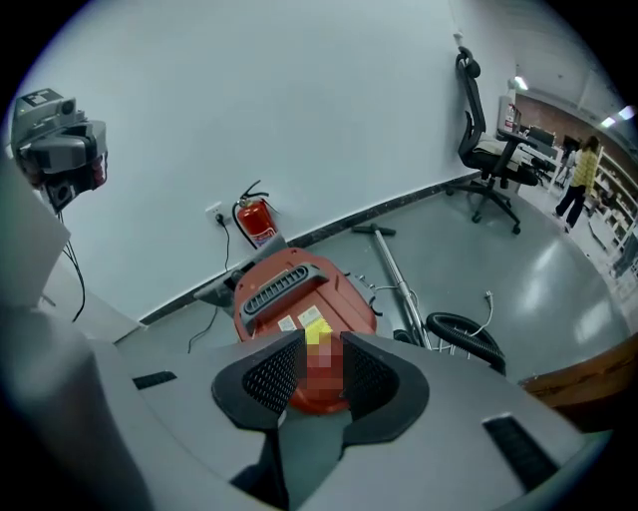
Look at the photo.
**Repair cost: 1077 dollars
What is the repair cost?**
The repair cost is 1077 dollars.

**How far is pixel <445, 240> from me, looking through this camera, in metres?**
0.742

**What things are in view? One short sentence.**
In view are a red machine, a fire extinguisher, a black hose, an office chair, a wall socket, shelves and a person.

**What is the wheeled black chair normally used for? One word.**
Sitting

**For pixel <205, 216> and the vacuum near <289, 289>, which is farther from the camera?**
pixel <205, 216>

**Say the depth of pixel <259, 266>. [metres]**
0.278

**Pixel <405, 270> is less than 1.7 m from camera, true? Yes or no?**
yes

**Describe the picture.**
A wide-angle view past a pair of black gripper jaws shows a red machine on a grey-green floor by a white wall, with an office area and a person in the background.

